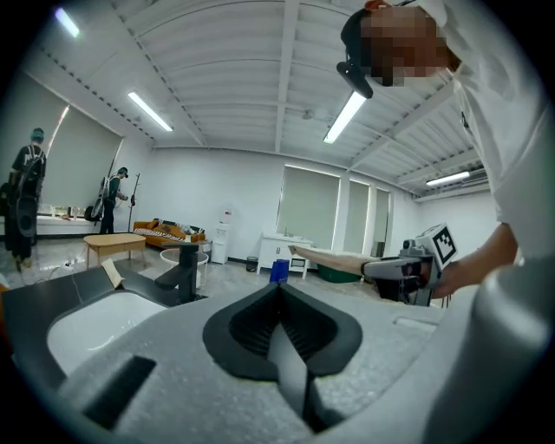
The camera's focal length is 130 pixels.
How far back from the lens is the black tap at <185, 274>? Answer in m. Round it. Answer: Around 0.26 meters.
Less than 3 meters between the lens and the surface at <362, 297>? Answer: Yep
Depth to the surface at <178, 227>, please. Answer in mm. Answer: About 2659 millimeters from the camera.
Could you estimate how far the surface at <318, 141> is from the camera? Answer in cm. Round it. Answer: 256 centimeters, roughly.
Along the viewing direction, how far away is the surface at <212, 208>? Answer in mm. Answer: 2983 millimeters.
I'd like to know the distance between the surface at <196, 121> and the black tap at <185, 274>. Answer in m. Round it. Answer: Roughly 3.30 meters.
